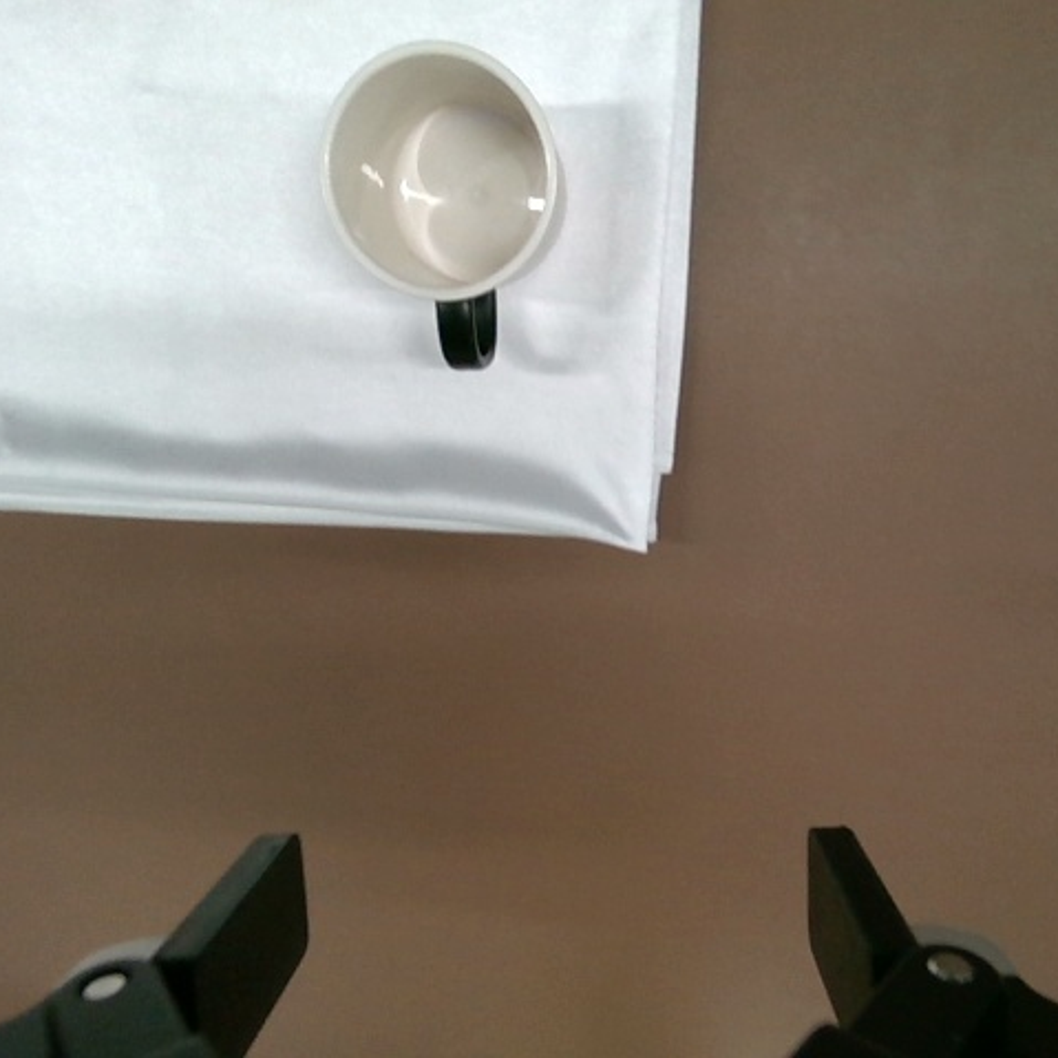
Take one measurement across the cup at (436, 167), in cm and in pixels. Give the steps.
Actual size: about 10.3 cm
Endpoints: (356, 75), (526, 270)
Apparent size = sqrt((526 - 356)^2 + (270 - 75)^2) = 259 px
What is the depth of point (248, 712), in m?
0.496
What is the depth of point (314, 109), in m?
0.409
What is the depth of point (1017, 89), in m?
0.395
